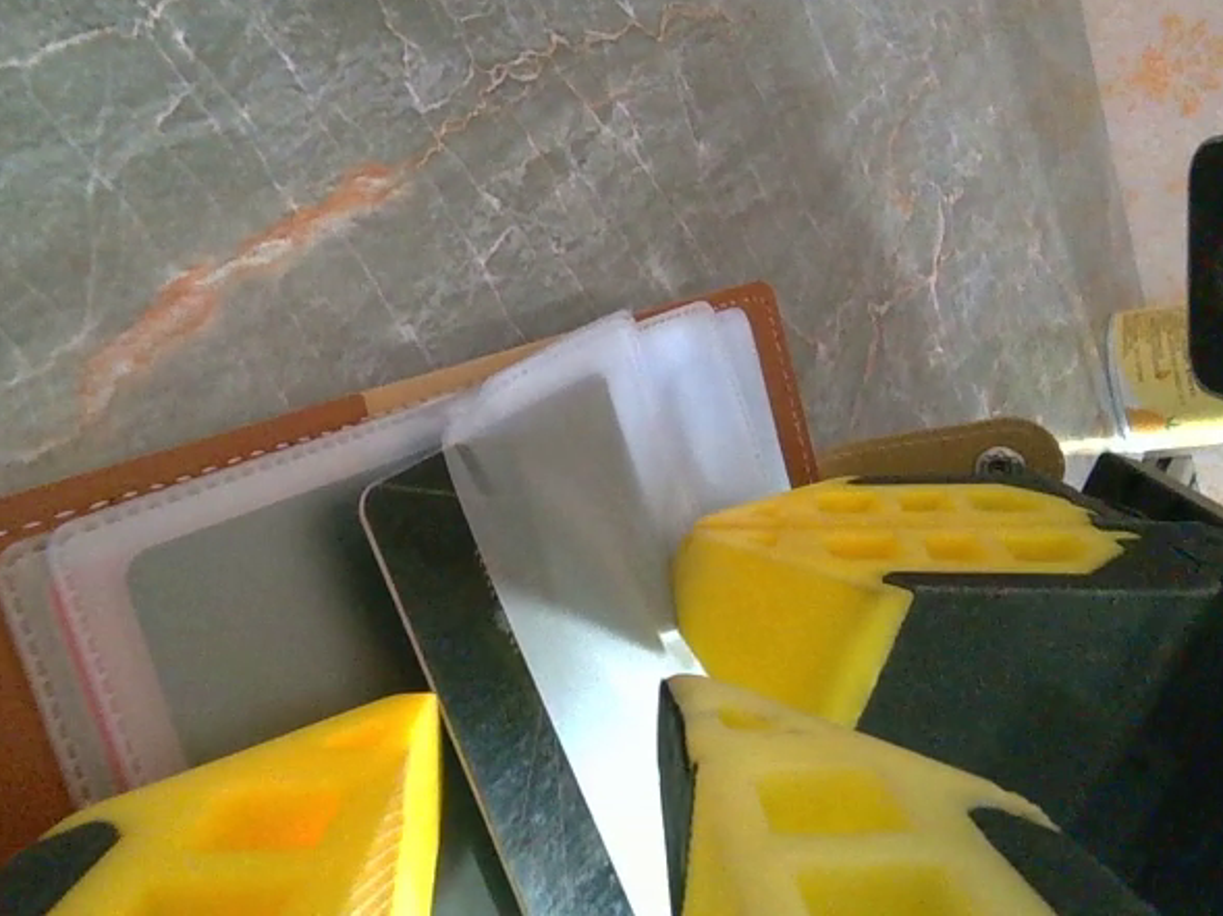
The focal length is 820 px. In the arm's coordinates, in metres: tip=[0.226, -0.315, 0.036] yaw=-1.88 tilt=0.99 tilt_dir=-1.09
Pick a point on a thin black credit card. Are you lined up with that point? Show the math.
Thin black credit card: at (441, 605)
Spot straight below the gripper: (491, 710)
Gap right in the picture ≈ -0.007 m
Gap up in the picture ≈ 0.012 m
Picture right, in the arm's axes = (cos(yaw), sin(yaw)) = (cos(-1.88), sin(-1.88)) = (-0.304, -0.953)
Picture up, in the arm's axes = (-sin(yaw), cos(yaw)) = (0.953, -0.304)
Move = gap right * picture right + gap up * picture up = -0.007 * (-0.304, -0.953) + 0.012 * (0.953, -0.304) = (0.014, 0.003) m
Target = tip + move = (0.226, -0.315) + (0.014, 0.003) = (0.240, -0.312) m
Distance to move = sqrt(0.014^2 + 0.003^2) = 0.014 m
Lined up (within 0.02 m)? 0.014 < 0.02, so yes
